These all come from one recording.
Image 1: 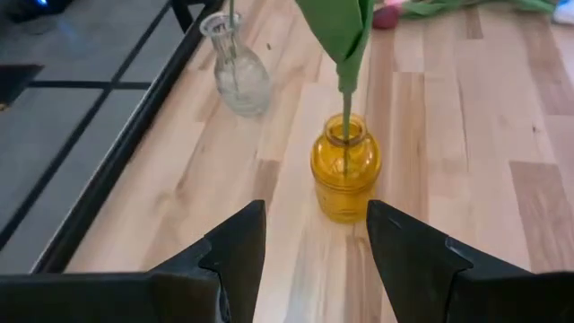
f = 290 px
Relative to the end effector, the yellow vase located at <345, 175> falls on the right.
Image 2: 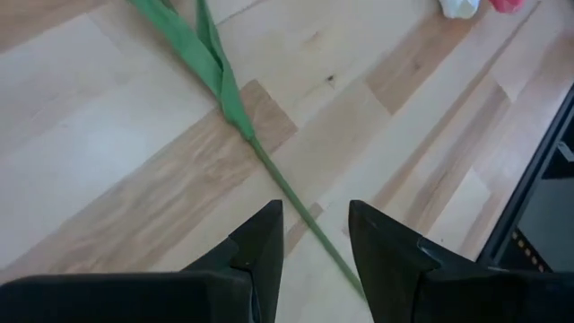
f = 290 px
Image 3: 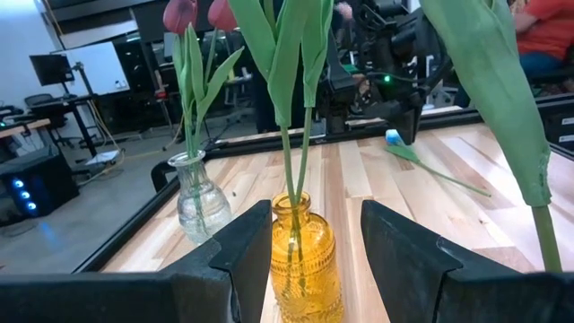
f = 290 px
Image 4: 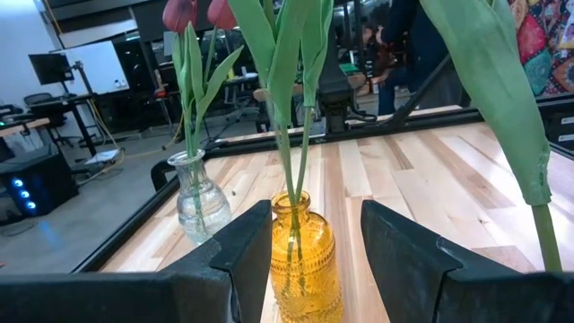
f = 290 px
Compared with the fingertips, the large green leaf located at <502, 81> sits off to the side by 59 mm to the right.
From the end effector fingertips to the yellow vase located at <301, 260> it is 135 mm.
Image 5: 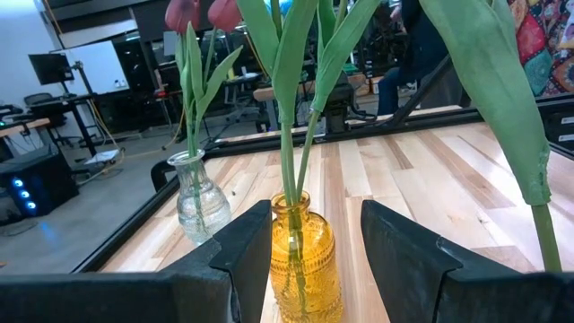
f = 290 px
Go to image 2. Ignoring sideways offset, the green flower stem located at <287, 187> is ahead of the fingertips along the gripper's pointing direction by 81 mm.
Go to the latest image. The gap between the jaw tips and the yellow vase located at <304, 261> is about 135 mm.
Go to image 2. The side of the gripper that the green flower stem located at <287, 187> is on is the left.
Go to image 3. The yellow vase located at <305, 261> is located 135 mm from the end effector's fingertips.
